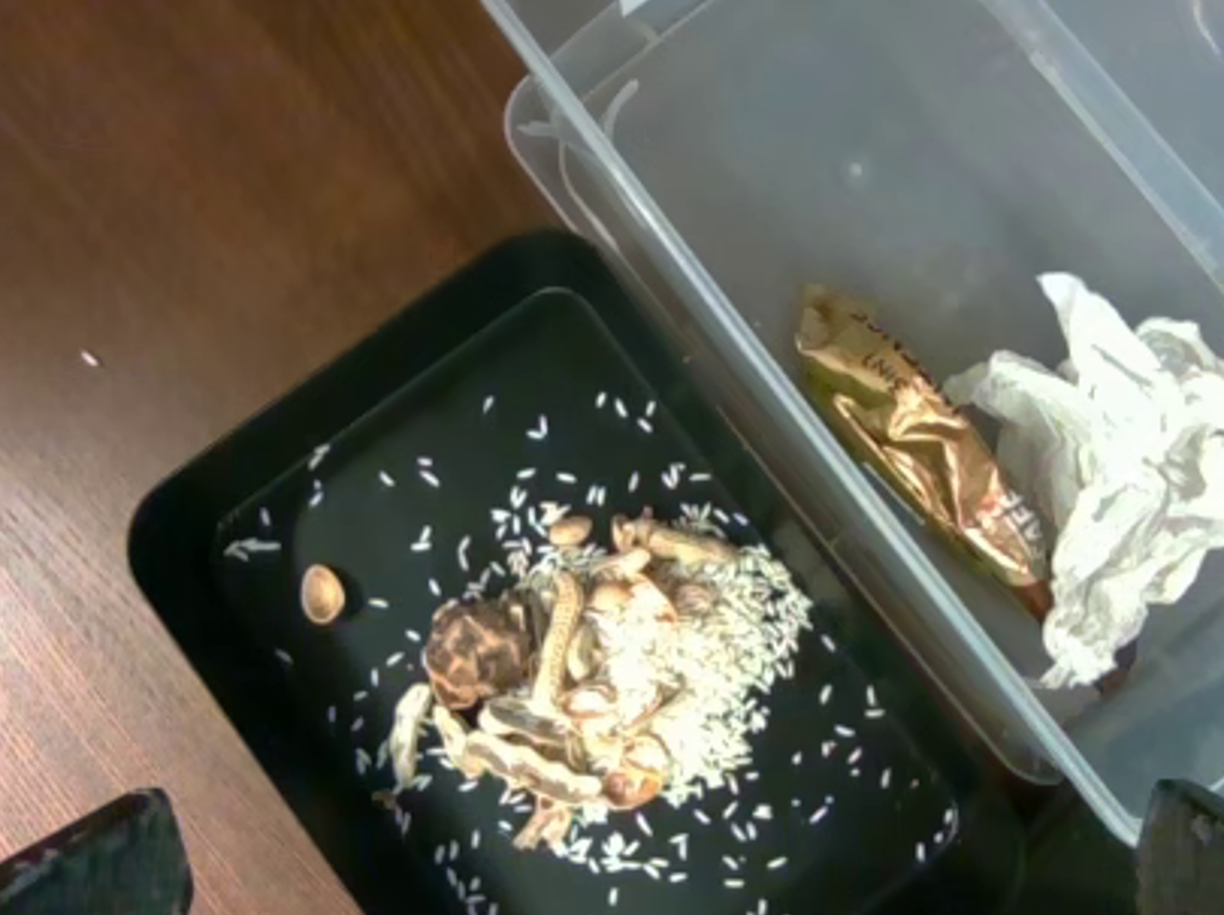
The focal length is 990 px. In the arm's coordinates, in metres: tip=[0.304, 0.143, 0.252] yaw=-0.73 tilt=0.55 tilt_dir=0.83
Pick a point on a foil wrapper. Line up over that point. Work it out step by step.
Foil wrapper: at (880, 400)
Going straight down, the gripper lands at: (666, 656)
Gap right in the image ≈ 0.073 m
Gap up in the image ≈ 0.088 m
Image right, in the arm's axes = (cos(yaw), sin(yaw)) = (cos(-0.73), sin(-0.73)) = (0.745, -0.667)
Image up, in the arm's axes = (-sin(yaw), cos(yaw)) = (0.667, 0.745)
Move = gap right · image right + gap up · image up = 0.073 · (0.745, -0.667) + 0.088 · (0.667, 0.745) = (0.113, 0.017) m
New position = tip + move = (0.304, 0.143) + (0.113, 0.017) = (0.417, 0.160) m
Length of the move = √(0.113² + 0.017²) = 0.114 m
Lined up already (within 0.02 m)? 0.114 ≥ 0.02, so no
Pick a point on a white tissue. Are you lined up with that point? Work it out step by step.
White tissue: at (1128, 442)
Going straight down, the gripper lands at: (666, 656)
Gap right in the image ≈ 0.148 m
Gap up in the image ≈ 0.070 m
Image right, in the arm's axes = (cos(yaw), sin(yaw)) = (cos(-0.73), sin(-0.73)) = (0.745, -0.667)
Image up, in the arm's axes = (-sin(yaw), cos(yaw)) = (0.667, 0.745)
Move = gap right · image right + gap up · image up = 0.148 · (0.745, -0.667) + 0.070 · (0.667, 0.745) = (0.157, -0.047) m
New position = tip + move = (0.304, 0.143) + (0.157, -0.047) = (0.461, 0.096) m
Length of the move = √(0.157² + (-0.047)²) = 0.164 m
Lined up (within 0.02 m)? 0.164 ≥ 0.02, so no
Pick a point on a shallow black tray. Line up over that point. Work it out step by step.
Shallow black tray: at (524, 342)
Going straight down, the gripper lands at: (666, 656)
Gap right in the image ≈ -0.053 m
Gap up in the image ≈ 0.113 m
Image right, in the arm's axes = (cos(yaw), sin(yaw)) = (cos(-0.73), sin(-0.73)) = (0.745, -0.667)
Image up, in the arm's axes = (-sin(yaw), cos(yaw)) = (0.667, 0.745)
Move = gap right · image right + gap up · image up = -0.053 · (0.745, -0.667) + 0.113 · (0.667, 0.745) = (0.036, 0.120) m
New position = tip + move = (0.304, 0.143) + (0.036, 0.120) = (0.340, 0.263) m
Length of the move = √(0.036² + 0.120²) = 0.125 m
Lined up already (within 0.02 m)? 0.125 ≥ 0.02, so no
